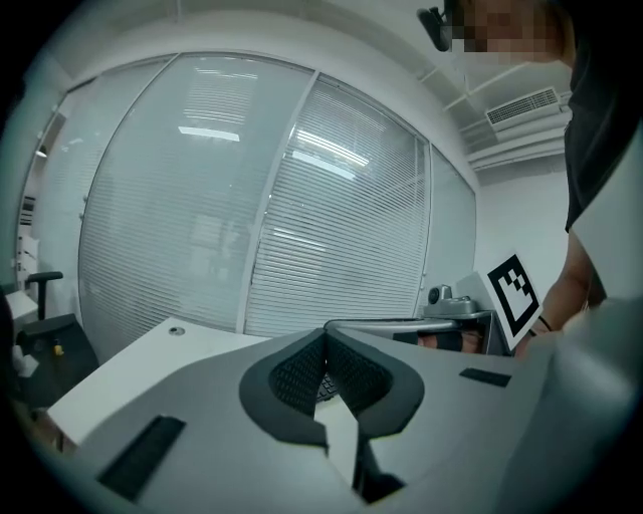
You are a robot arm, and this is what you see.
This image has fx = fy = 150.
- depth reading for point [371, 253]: 75.6 cm
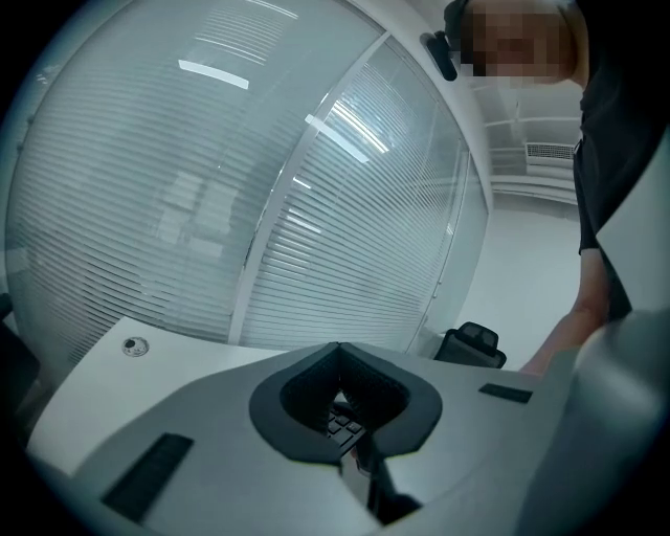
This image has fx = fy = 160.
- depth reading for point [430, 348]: 120.5 cm
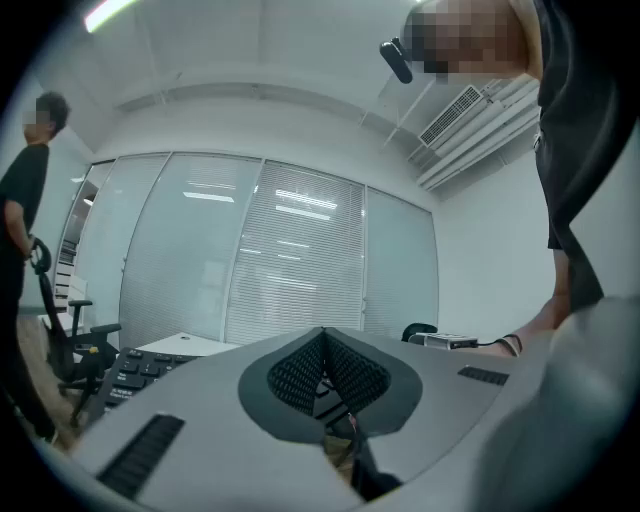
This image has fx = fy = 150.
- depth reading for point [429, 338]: 16.4 cm
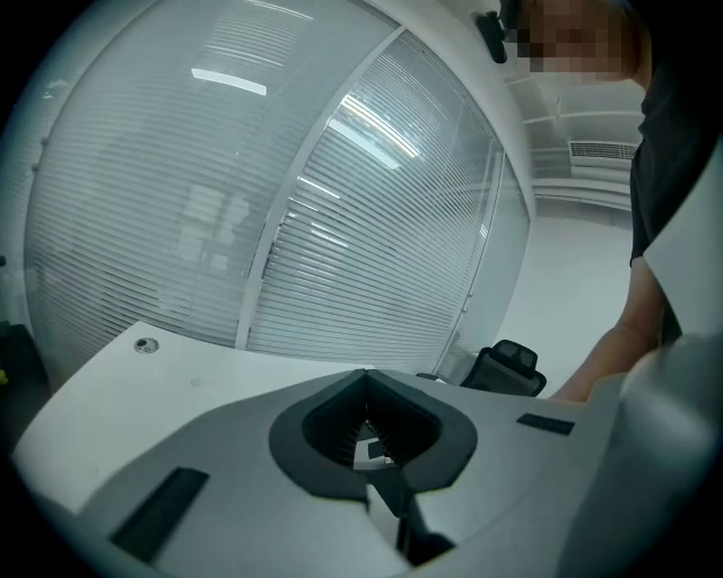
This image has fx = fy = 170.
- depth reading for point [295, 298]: 47.4 cm
